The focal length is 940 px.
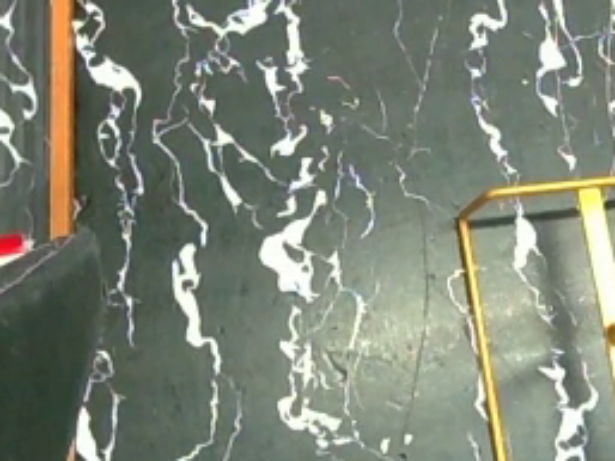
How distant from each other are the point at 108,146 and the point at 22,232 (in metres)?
0.062

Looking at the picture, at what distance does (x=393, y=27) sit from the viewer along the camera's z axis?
523mm

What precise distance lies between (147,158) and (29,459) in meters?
0.387

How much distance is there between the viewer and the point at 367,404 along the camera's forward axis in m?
0.478

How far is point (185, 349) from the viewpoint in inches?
19.05

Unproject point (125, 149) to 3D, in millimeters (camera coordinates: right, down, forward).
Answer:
(-96, -44, 507)

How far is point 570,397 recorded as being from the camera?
1.566 feet

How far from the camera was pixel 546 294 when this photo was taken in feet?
1.605

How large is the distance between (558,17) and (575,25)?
10 mm

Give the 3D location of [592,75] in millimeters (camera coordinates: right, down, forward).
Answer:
(162, -88, 516)

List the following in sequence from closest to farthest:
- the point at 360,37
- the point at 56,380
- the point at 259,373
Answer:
the point at 56,380 → the point at 259,373 → the point at 360,37

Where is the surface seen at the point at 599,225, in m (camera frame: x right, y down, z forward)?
(0.156, -0.003, 0.492)

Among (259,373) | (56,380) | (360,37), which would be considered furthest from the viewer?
(360,37)

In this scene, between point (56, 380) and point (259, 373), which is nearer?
point (56, 380)

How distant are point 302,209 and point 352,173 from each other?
0.109 ft

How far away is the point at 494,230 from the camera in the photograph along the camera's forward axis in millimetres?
497

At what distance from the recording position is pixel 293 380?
0.480 m

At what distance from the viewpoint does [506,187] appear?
501 millimetres

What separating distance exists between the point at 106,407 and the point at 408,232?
0.174m

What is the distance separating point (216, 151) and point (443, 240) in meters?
0.130

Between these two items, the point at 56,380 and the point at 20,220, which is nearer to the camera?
the point at 56,380

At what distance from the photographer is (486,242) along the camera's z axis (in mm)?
495
